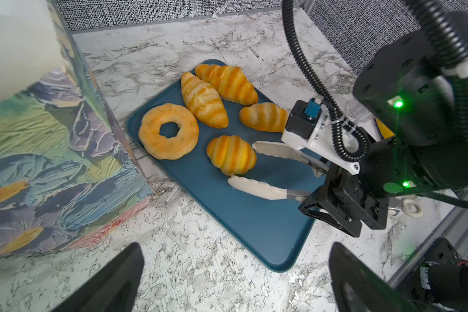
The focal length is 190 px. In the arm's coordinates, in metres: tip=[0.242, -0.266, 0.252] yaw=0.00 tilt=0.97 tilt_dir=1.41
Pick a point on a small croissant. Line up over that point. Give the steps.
Small croissant: at (231, 154)
Spot straight below the gripper: (196, 253)
Offset right in the image: about 0.045 m
Offset up in the image: about 0.142 m
Image right, in the arm's axes = (cos(yaw), sin(yaw)) = (cos(0.00), sin(0.00)) = (1.000, 0.000)
Image up, in the arm's axes = (-sin(yaw), cos(yaw)) = (0.000, 1.000)
Move = offset right * image right + offset up * image up = 0.045 * (1.000, 0.000) + 0.142 * (0.000, 1.000) = (0.045, 0.142) m
New position = tip + move = (0.242, -0.266) + (0.045, 0.142) = (0.287, -0.124) m
Distance to move = sqrt(0.045^2 + 0.142^2) = 0.149 m
Lined up before moving (within 0.02 m)? 0.149 >= 0.02, so no
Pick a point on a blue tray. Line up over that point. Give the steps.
Blue tray: at (248, 220)
Spot straight below the gripper: (196, 253)
Offset right in the image: about 0.085 m
Offset up in the image: about 0.047 m
Image right, in the arm's axes = (cos(yaw), sin(yaw)) = (cos(0.00), sin(0.00)) = (1.000, 0.000)
Image up, in the arm's axes = (-sin(yaw), cos(yaw)) = (0.000, 1.000)
Move = offset right * image right + offset up * image up = 0.085 * (1.000, 0.000) + 0.047 * (0.000, 1.000) = (0.085, 0.047) m
New position = tip + move = (0.242, -0.266) + (0.085, 0.047) = (0.327, -0.219) m
Distance to move = sqrt(0.085^2 + 0.047^2) = 0.097 m
Lined up before moving (within 0.02 m)? 0.097 >= 0.02, so no
